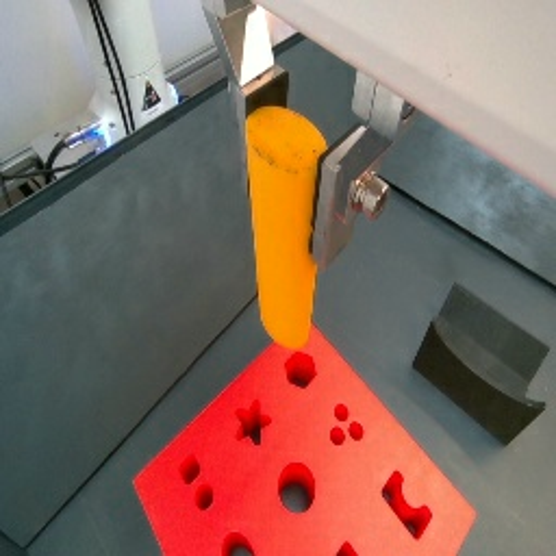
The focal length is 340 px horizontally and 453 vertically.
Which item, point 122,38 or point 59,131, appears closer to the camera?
point 122,38

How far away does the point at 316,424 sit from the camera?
1.156 ft

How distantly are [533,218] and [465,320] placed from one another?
181mm

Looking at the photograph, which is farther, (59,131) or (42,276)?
(59,131)

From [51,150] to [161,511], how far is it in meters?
0.549

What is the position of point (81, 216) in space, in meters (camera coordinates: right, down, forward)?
(-0.211, -0.054, 0.375)

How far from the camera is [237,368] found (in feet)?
1.451

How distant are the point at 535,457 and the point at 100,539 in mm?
478

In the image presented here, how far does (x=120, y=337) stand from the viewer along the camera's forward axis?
39.3 centimetres

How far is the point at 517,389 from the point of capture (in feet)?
1.356

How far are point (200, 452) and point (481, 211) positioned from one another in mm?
501

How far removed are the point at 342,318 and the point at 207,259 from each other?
0.196 m

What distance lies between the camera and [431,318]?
477 mm

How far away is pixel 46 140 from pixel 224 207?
0.448m

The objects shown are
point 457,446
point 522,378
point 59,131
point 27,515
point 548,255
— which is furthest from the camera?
point 59,131

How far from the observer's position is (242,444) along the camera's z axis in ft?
1.128

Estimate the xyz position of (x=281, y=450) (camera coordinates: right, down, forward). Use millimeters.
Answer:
(10, 128, 340)

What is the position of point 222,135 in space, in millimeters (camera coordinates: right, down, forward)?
(-67, -150, 469)

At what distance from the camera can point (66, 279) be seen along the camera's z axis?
0.365 metres

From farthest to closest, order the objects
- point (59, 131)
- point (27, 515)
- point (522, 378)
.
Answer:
1. point (59, 131)
2. point (522, 378)
3. point (27, 515)

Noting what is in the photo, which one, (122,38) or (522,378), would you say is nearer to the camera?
(522,378)

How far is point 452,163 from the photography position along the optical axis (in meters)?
0.563

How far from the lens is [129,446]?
0.394 meters
